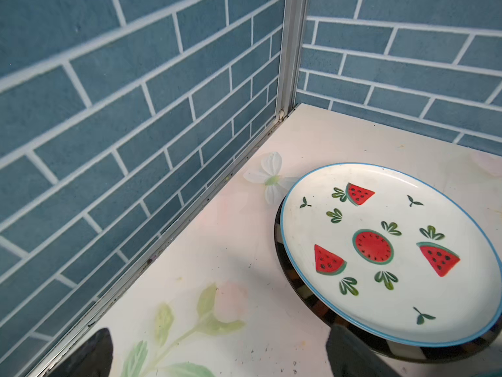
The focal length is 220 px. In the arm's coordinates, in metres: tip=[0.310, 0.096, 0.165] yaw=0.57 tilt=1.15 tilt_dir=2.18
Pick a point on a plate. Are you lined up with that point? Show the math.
Plate: at (389, 253)
Going straight down, the gripper lands at: (229, 373)
Error right in the picture: about 0.180 m
Error up in the picture: about 0.095 m
Picture right, in the arm's axes = (cos(yaw), sin(yaw)) = (cos(0.57), sin(0.57)) = (0.842, 0.540)
Picture up, in the arm's axes = (-sin(yaw), cos(yaw)) = (-0.540, 0.842)
Move = error right * picture right + error up * picture up = 0.180 * (0.842, 0.540) + 0.095 * (-0.540, 0.842) = (0.100, 0.177) m
New position = tip + move = (0.310, 0.096) + (0.100, 0.177) = (0.410, 0.273) m
Distance to move = sqrt(0.100^2 + 0.177^2) = 0.203 m
Lined up (within 0.02 m)? 0.203 >= 0.02, so no
